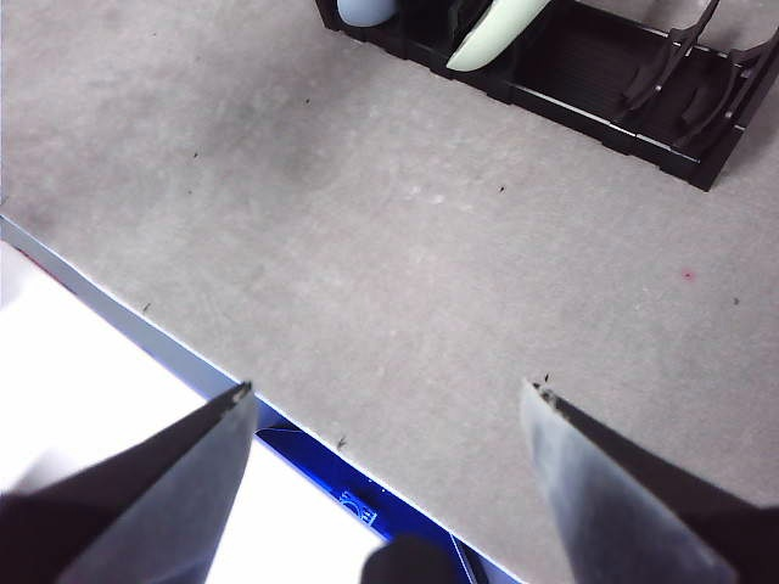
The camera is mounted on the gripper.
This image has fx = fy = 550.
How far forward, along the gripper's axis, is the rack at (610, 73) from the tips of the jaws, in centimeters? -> 40.1
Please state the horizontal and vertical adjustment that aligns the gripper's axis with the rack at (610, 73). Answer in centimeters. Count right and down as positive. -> 18.5, -7.5
